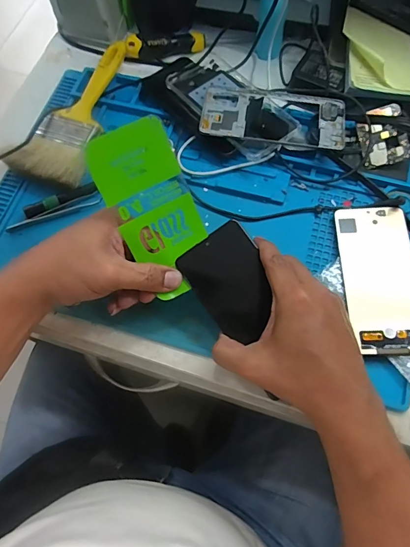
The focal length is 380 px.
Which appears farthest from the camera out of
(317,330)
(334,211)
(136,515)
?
(334,211)

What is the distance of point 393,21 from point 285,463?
56.9cm

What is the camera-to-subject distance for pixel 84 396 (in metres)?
0.601

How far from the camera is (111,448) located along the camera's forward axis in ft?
1.580

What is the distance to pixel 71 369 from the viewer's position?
2.057ft

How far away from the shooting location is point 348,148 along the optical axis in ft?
1.461

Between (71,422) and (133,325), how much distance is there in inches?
11.02

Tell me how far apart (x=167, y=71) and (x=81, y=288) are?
12.72 inches

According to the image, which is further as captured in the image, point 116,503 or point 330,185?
point 330,185

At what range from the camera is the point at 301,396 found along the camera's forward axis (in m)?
0.289

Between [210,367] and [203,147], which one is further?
[203,147]

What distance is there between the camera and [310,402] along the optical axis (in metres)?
0.286

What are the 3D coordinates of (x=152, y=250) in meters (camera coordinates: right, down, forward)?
(-0.048, -0.021, 0.344)

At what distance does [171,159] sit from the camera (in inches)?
12.75

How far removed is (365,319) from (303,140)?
0.222 meters

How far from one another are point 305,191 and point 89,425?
0.458m

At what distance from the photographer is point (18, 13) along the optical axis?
1750 mm

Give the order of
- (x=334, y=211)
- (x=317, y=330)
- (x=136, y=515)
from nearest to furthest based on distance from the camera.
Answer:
(x=317, y=330), (x=136, y=515), (x=334, y=211)

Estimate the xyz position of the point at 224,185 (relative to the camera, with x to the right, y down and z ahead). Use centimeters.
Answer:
(2.2, -10.0, 42.9)

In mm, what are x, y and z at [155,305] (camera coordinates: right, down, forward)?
(-50, 32, 378)

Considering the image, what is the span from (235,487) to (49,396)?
307mm

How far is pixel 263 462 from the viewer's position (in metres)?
0.502

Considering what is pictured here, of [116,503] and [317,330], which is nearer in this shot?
[317,330]
